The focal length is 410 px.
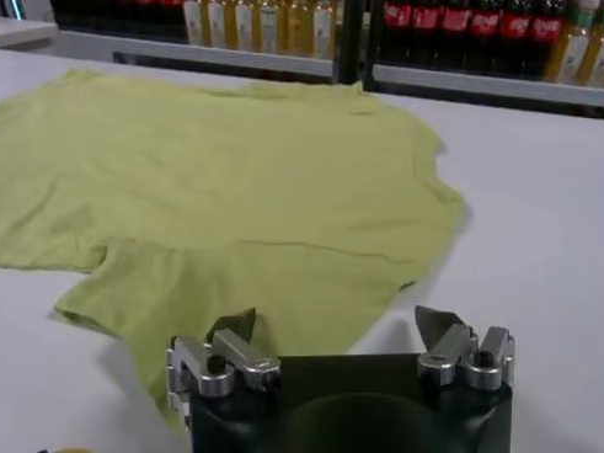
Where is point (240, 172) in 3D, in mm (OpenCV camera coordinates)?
(-58, -51, 392)

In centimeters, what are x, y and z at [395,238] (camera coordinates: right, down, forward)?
(7.3, 0.9, 31.4)

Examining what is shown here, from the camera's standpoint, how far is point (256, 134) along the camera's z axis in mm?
464

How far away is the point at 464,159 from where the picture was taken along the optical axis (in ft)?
1.434

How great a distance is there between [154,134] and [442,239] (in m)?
0.326

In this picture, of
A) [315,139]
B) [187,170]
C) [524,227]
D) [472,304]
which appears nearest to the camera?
[472,304]

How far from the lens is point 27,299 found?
0.256 metres

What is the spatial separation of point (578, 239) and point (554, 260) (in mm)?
46

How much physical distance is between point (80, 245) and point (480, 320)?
10.82 inches

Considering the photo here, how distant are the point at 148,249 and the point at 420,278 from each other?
18.8cm

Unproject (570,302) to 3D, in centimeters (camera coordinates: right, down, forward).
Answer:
(18.1, 5.1, 26.3)

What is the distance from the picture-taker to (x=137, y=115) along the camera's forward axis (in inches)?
19.73

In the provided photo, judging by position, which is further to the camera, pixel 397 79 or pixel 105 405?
pixel 397 79

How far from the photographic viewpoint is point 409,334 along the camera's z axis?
9.41 inches

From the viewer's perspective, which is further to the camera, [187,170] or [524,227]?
[187,170]

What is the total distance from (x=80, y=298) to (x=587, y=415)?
0.287 meters

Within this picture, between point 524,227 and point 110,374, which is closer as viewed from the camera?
point 110,374

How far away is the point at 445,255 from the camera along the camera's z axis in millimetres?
301

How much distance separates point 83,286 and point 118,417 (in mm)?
94

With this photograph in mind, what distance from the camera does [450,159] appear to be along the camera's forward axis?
435mm

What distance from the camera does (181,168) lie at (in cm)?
39.9

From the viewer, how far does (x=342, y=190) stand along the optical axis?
1.214 ft

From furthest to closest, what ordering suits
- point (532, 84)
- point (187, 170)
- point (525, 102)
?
point (525, 102), point (532, 84), point (187, 170)
